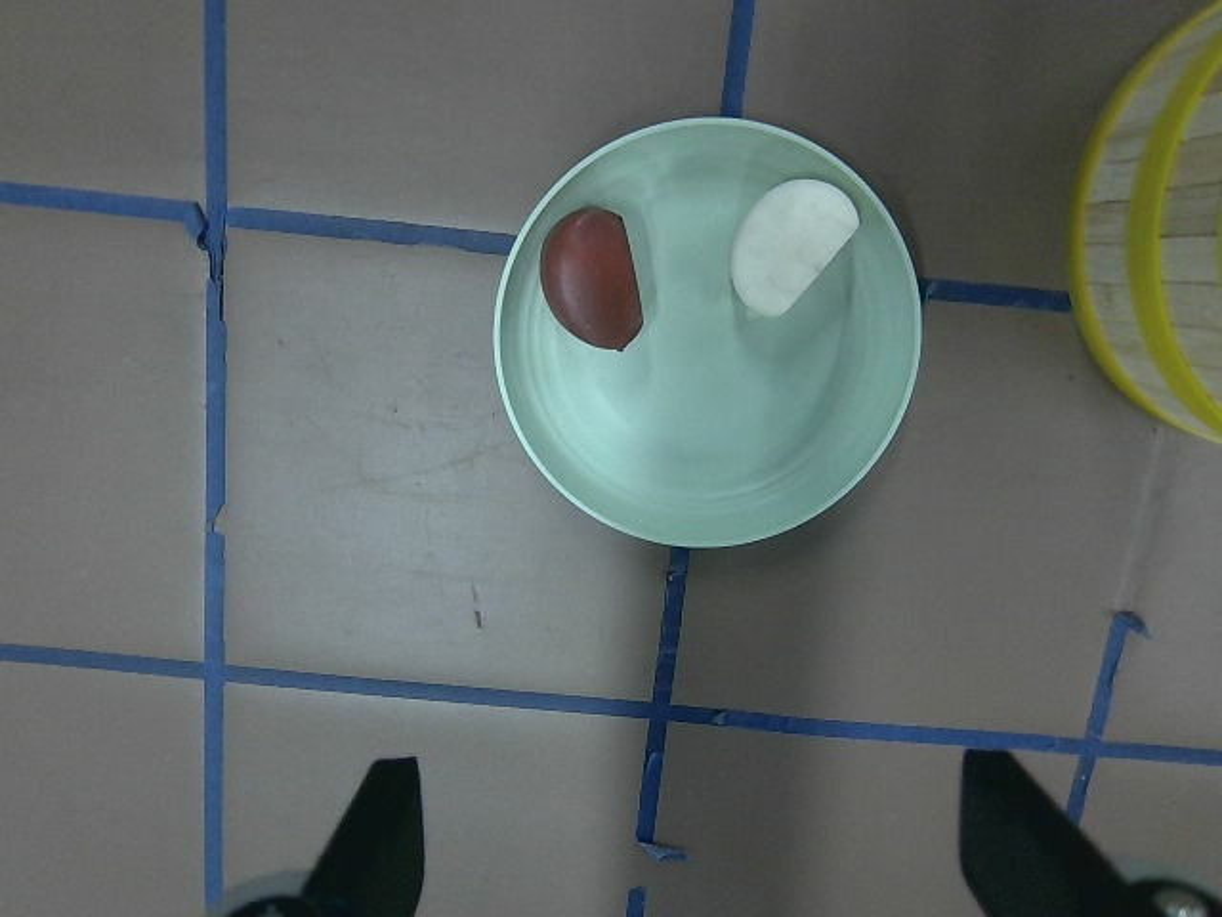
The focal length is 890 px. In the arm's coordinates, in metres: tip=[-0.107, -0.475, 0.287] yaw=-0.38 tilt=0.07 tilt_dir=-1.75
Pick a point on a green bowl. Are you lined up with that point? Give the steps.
Green bowl: pixel (715, 434)
Where the gripper would land: (636, 471)
Offset right in the picture ≈ 0.040 m
Offset up in the picture ≈ 0.017 m
Picture right, in the arm's axes = (cos(yaw), sin(yaw)) = (cos(-0.38), sin(-0.38)) = (0.929, -0.371)
Picture up, in the arm's axes = (-sin(yaw), cos(yaw)) = (0.371, 0.929)
Move = offset right × picture right + offset up × picture up = 0.040 × (0.929, -0.371) + 0.017 × (0.371, 0.929) = (0.043, 0.001) m
New position = tip + move = (-0.107, -0.475) + (0.043, 0.001) = (-0.064, -0.474) m
Length of the move = √(0.043² + 0.001²) = 0.043 m
Lined up (within 0.02 m)? 0.043 ≥ 0.02, so no
